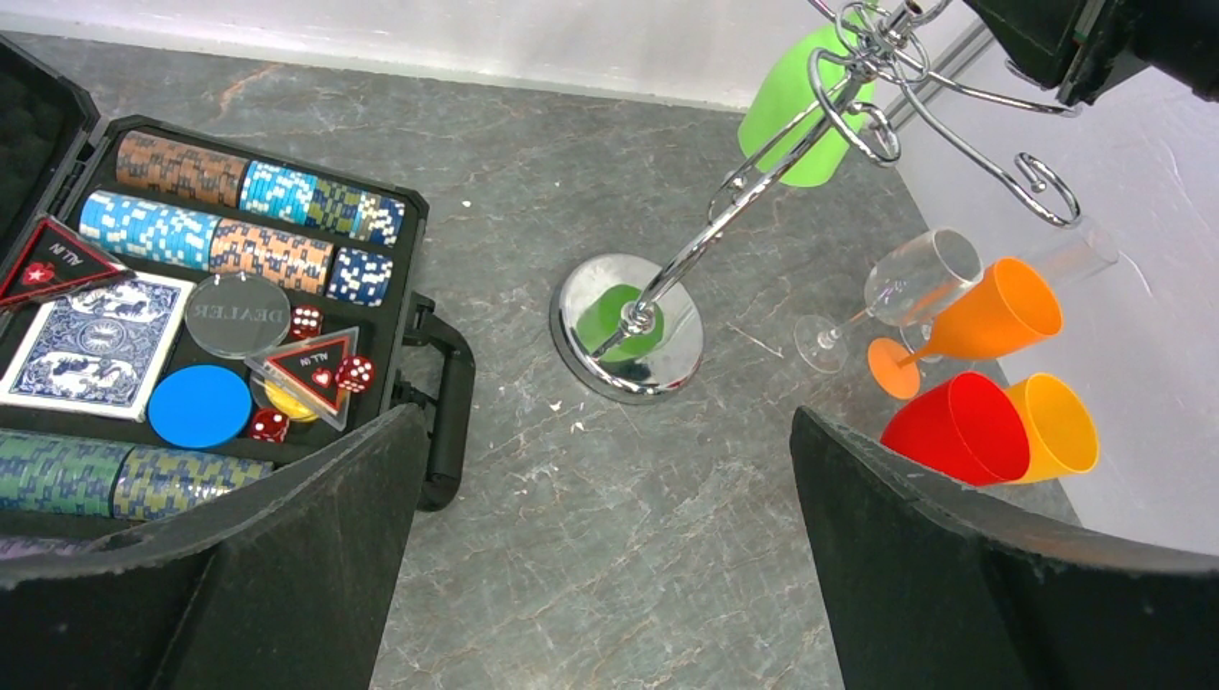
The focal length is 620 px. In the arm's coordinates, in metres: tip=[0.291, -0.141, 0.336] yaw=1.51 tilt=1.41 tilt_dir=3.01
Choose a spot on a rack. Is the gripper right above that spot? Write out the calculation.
Rack: pixel (637, 358)
Where the gripper would land: (429, 599)
Error right in the image: about 0.146 m
Error up in the image: about 0.199 m
Image right, in the arm's axes = (cos(yaw), sin(yaw)) = (cos(1.51), sin(1.51)) = (0.061, 0.998)
Image up, in the arm's axes = (-sin(yaw), cos(yaw)) = (-0.998, 0.061)
Move = error right * image right + error up * image up = 0.146 * (0.061, 0.998) + 0.199 * (-0.998, 0.061) = (-0.190, 0.158) m
New position = tip + move = (0.291, -0.141) + (-0.190, 0.158) = (0.101, 0.017) m
Distance to move = sqrt((-0.190)^2 + 0.158^2) = 0.247 m
Lined up (within 0.02 m)? 0.247 >= 0.02, so no
